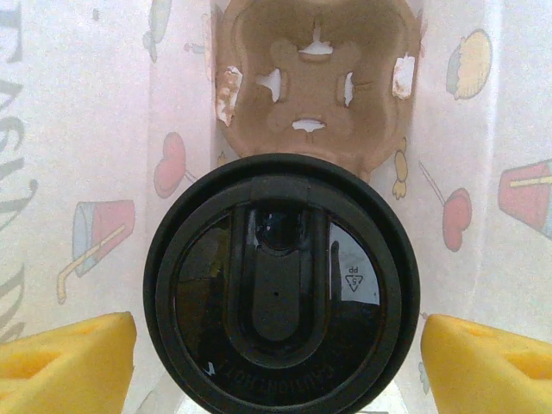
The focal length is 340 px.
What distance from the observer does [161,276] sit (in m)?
0.098

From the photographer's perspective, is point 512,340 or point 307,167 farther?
point 307,167

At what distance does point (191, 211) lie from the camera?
10.3 centimetres

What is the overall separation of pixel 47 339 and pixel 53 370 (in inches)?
0.61

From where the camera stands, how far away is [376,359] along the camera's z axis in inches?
3.65

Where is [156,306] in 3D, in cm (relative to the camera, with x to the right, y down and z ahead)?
(-3.6, 3.0, 9.8)

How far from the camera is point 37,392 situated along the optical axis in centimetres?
5.7

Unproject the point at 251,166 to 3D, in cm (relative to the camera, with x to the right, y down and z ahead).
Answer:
(-0.8, -1.1, 9.9)

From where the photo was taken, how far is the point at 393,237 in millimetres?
98

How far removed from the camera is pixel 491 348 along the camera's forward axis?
0.230 feet

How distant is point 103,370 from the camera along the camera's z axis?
77mm

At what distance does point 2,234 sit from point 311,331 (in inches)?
8.14

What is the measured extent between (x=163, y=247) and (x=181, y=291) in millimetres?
14

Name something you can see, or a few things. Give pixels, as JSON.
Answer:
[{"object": "white paper bag", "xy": [95, 103]}]

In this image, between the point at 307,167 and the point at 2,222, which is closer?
the point at 307,167

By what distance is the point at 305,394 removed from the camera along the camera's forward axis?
0.313 ft

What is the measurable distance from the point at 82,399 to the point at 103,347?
11mm

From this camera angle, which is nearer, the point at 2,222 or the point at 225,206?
the point at 225,206
